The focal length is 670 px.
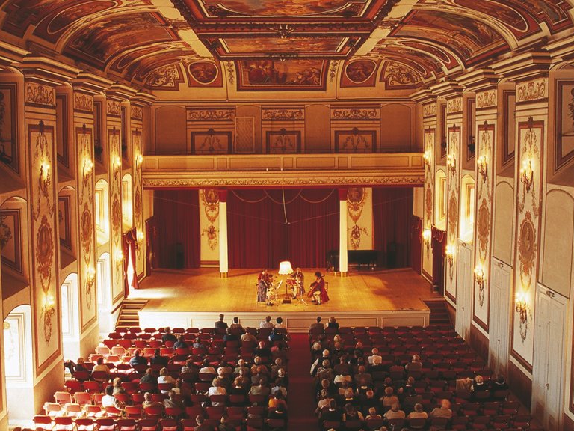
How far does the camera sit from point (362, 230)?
3194 cm

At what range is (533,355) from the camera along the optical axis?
51.6ft

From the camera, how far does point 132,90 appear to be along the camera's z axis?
24.3 m

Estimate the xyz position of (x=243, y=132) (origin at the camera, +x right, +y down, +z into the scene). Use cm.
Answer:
(-201, -380, 3076)

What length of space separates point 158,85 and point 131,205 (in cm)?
660

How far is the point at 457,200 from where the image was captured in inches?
892

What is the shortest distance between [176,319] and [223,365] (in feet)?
23.5

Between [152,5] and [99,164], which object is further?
[99,164]

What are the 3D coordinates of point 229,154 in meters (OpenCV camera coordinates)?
(-2.55, -2.68, 29.44)

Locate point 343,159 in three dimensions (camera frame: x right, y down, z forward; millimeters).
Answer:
(2408, -2406, 28432)

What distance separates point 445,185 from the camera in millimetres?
24873

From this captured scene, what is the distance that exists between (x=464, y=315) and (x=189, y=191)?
1491 centimetres

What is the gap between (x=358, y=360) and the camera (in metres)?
16.8

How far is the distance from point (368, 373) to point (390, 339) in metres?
3.71

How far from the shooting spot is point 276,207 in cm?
3167

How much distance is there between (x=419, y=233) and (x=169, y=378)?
623 inches

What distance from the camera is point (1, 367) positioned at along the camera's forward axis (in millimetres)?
13820

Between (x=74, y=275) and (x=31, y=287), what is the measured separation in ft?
12.3

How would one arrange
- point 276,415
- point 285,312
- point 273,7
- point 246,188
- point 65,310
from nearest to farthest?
point 276,415, point 273,7, point 65,310, point 285,312, point 246,188

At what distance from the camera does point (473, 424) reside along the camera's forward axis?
1348cm

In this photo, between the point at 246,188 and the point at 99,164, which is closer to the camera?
the point at 99,164

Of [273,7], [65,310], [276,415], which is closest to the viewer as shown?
[276,415]

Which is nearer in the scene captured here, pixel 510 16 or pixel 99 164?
pixel 510 16
